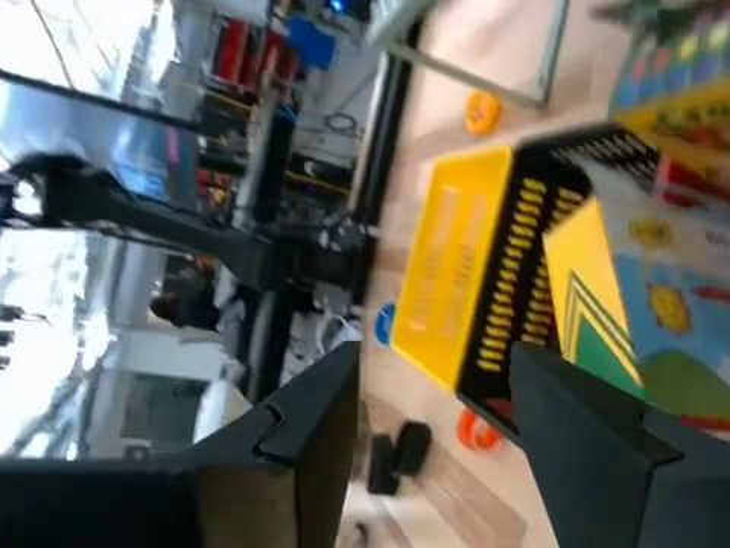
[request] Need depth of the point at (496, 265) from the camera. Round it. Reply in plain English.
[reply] Somewhere near 29 cm.
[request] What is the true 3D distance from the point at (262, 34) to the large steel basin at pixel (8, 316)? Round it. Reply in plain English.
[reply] I don't see any large steel basin in this image.
